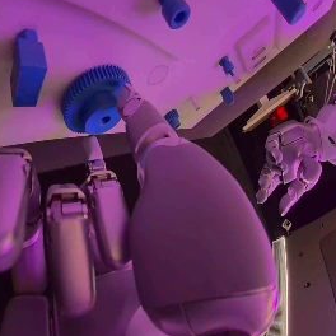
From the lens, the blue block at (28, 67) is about 5.0 cm away.
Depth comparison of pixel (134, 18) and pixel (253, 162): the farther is pixel (253, 162).
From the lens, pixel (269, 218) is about 242.4 cm away.
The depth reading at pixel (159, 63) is 14.2 cm.
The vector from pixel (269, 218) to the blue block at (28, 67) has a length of 295.9 cm.
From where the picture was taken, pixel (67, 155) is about 19.0 cm away.
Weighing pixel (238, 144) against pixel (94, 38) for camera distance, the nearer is pixel (94, 38).
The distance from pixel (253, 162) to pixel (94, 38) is 286.8 cm.
